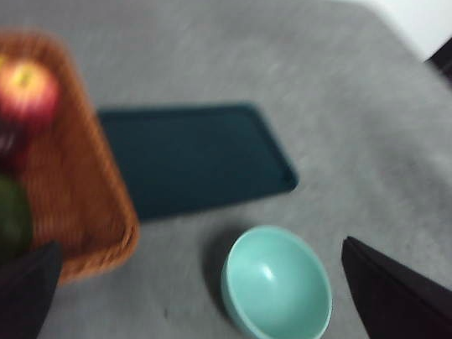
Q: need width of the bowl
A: 4.8 in
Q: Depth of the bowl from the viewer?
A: 16.6 in
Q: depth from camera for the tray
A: 19.6 in
